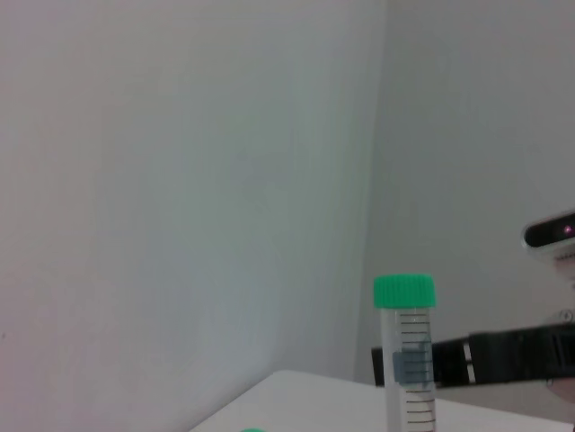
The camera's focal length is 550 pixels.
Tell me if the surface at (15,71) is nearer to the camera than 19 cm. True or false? false
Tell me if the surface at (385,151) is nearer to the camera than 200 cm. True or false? true
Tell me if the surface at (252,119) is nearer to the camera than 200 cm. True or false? true
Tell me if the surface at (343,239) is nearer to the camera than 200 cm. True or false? true
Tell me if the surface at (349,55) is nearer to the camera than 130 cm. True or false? true
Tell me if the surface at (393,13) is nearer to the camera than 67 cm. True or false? false
